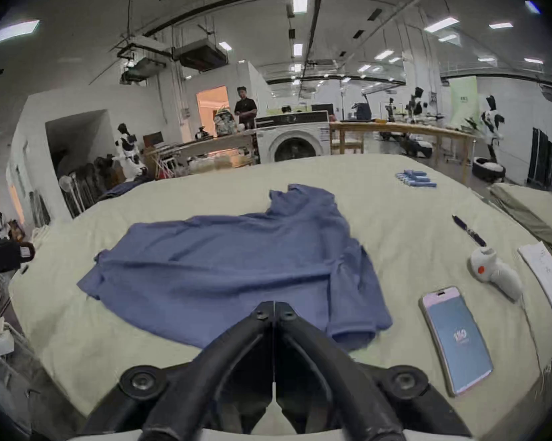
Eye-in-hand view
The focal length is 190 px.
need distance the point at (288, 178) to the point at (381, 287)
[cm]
57.2 cm or so.
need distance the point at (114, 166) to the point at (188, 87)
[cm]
385.2 cm or so.
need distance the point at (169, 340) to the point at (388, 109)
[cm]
733.1 cm or so.
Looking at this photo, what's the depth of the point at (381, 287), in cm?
24.1 cm from the camera.
